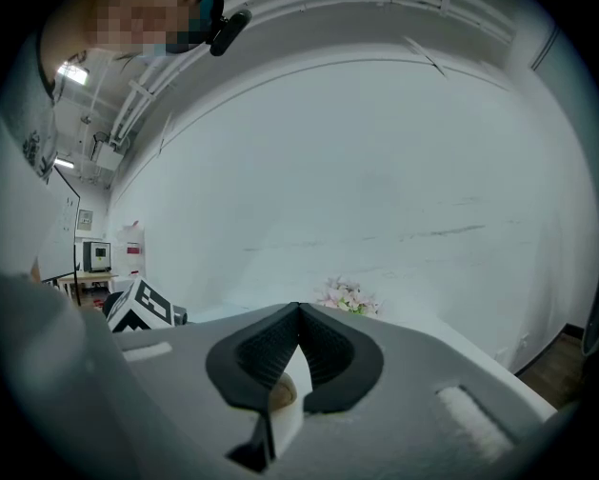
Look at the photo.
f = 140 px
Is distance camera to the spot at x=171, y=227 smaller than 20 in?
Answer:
no
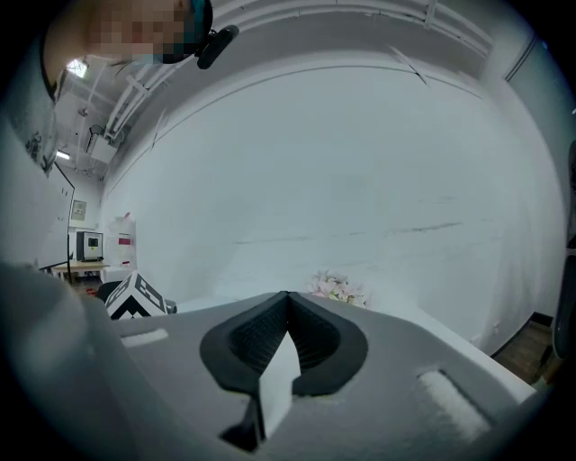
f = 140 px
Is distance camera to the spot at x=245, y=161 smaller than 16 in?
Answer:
no
